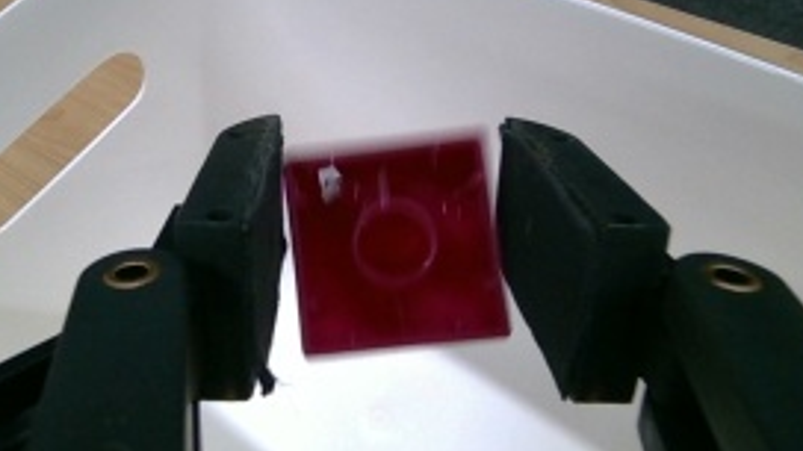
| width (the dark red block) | 1.2 in |
